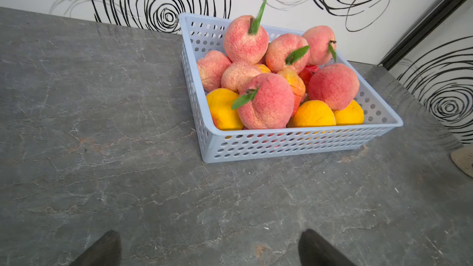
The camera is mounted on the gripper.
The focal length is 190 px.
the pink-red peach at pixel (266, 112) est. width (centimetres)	5.1
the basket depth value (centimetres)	24.4
